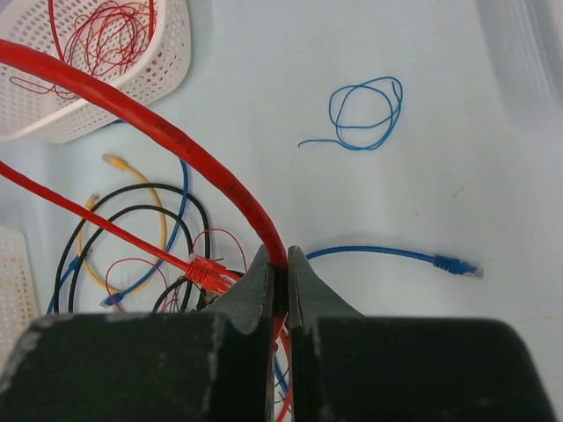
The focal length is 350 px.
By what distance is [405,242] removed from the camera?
35.2 cm

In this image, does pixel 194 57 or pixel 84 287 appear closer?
pixel 194 57

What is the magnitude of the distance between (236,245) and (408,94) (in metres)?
0.26

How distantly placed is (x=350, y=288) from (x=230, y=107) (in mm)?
275

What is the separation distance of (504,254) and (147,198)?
44.3 cm

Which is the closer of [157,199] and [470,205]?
[470,205]

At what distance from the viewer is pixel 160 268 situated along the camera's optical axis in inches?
18.55

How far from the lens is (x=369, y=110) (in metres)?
0.38

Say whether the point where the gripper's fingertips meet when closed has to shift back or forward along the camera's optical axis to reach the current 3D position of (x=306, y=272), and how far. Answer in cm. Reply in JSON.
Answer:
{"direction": "back", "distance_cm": 4.2}

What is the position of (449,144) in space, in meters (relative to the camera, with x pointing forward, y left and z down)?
(0.345, -0.165, -0.069)

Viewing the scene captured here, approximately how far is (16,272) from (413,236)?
1.970ft

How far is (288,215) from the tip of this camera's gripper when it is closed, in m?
0.26

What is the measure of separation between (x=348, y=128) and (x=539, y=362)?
0.942 feet

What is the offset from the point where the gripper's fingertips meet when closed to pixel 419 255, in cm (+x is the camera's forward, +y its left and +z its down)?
(19.1, -13.4, 2.5)

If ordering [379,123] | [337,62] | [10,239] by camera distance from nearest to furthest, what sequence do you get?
[379,123] < [337,62] < [10,239]

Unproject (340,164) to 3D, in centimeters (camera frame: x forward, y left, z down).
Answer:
(38.7, -6.2, -5.4)

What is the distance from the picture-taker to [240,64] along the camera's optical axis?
17.82 inches

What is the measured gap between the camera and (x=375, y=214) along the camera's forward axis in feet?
1.20

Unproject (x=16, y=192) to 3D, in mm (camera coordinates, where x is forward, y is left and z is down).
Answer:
(616, 487, -37)

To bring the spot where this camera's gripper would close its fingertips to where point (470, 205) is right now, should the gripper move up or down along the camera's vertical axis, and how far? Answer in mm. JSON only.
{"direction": "up", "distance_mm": 25}

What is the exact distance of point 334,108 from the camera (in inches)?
15.60

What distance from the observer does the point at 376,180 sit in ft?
1.22

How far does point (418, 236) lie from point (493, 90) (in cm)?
16.1

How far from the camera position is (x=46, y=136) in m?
0.51

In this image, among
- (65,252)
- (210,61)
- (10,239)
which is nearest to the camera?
(210,61)

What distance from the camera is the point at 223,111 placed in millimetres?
456

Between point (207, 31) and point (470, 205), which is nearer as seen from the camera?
point (470, 205)
